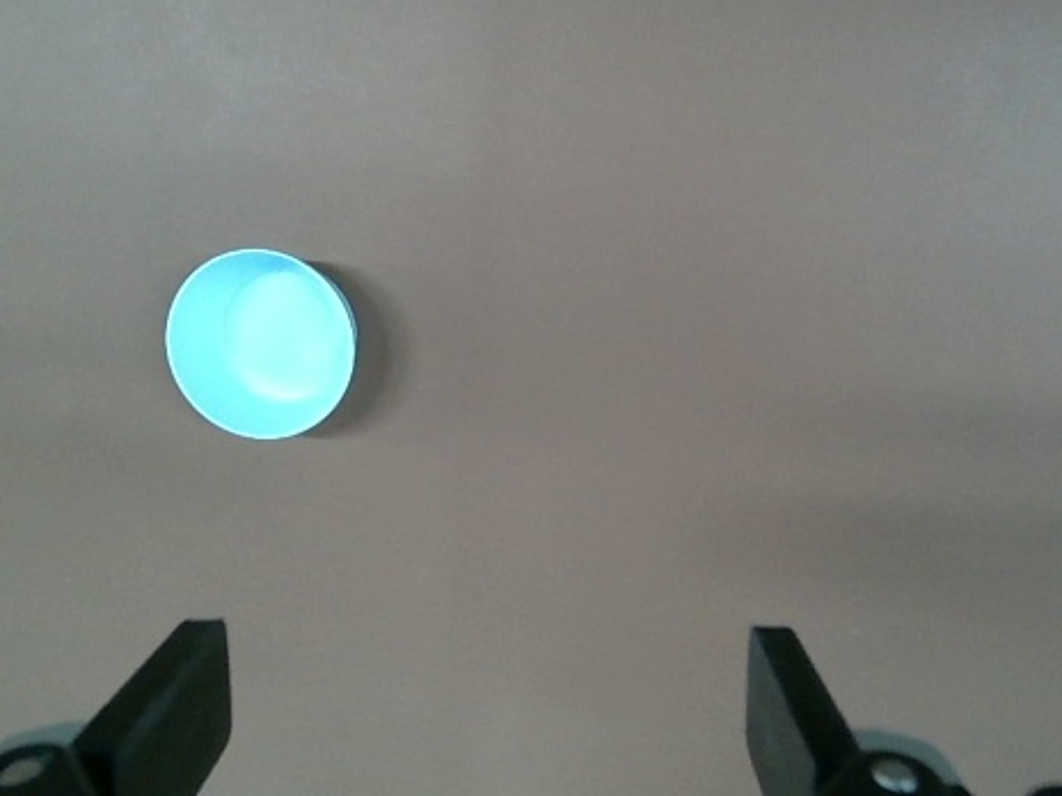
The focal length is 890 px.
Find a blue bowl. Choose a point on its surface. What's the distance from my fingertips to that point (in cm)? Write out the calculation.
Where the fingertips would meet: pixel (496, 646), depth ≈ 16.4 cm
Blue bowl: pixel (264, 341), depth ≈ 57.9 cm
Ahead = object depth − fingertip depth = 57.9 − 16.4 = 41.5 cm
Right of the fingertips ≈ -17.9 cm
Down from the fingertips ≈ -4.8 cm
Distance = √(ahead² + right² + down²) = √(41.5² + (-17.9)² + (-4.8)²) = 45.4 cm
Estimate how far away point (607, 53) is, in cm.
54.4
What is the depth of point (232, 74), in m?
0.563
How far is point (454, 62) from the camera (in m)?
0.552
